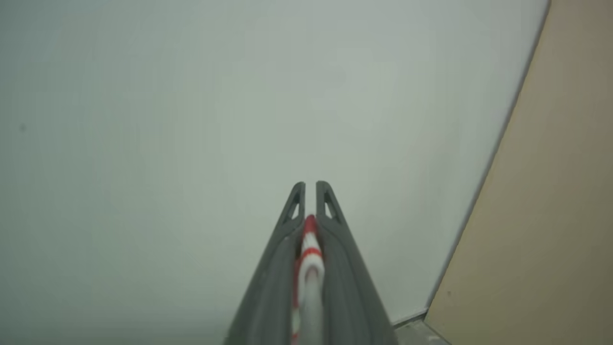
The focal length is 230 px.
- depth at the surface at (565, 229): 562 mm
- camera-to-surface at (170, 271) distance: 432 mm
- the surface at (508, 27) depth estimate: 558 mm
